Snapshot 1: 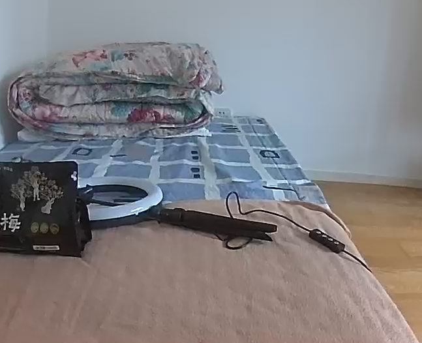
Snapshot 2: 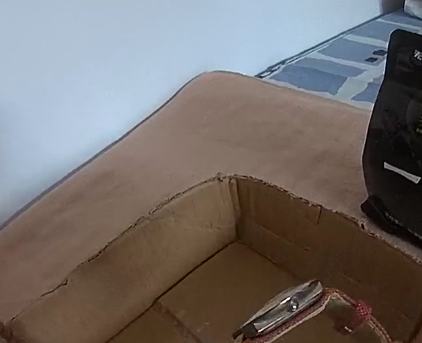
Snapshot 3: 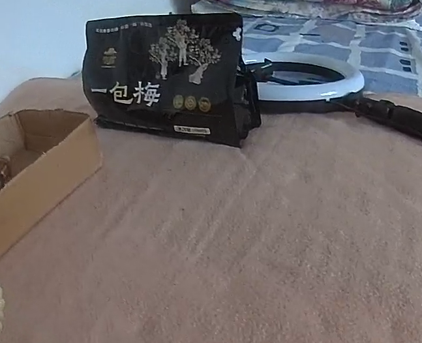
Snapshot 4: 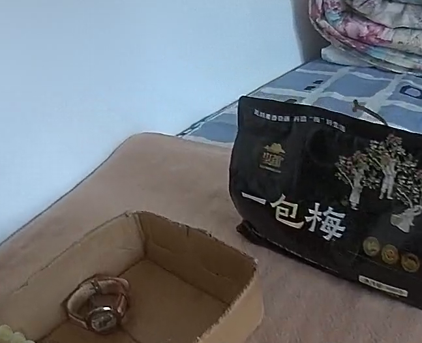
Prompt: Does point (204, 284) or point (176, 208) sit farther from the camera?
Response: point (176, 208)

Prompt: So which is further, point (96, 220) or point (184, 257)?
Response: point (96, 220)

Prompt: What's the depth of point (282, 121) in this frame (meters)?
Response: 0.37

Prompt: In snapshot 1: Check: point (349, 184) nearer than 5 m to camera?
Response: yep

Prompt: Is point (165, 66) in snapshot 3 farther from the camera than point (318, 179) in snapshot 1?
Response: nope

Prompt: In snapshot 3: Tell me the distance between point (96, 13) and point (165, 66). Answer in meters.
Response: 0.59

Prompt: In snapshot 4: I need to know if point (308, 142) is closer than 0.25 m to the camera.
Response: nope

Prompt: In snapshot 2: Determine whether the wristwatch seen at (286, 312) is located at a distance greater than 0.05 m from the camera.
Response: yep

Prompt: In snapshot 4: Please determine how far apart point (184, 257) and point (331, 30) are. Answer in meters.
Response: 0.87

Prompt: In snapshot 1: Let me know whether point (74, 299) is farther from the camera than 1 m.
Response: nope

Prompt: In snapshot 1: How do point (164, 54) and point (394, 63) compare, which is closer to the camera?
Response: point (164, 54)

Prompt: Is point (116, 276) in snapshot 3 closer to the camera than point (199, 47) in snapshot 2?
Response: yep

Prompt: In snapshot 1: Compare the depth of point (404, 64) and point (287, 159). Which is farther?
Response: point (404, 64)

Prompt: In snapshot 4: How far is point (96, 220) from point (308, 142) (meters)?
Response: 0.30

